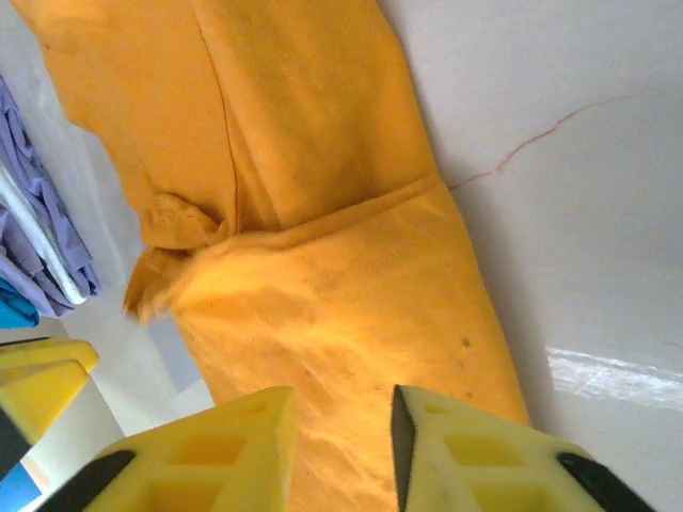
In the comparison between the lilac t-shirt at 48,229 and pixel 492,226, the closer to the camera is pixel 492,226.
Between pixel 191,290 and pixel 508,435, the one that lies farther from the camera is pixel 191,290.
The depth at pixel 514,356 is 0.14 meters.
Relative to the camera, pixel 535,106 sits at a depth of 0.10 meters.
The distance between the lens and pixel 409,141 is 0.13 meters.
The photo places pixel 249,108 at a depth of 0.14 meters.
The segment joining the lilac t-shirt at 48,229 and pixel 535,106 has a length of 0.41 meters.
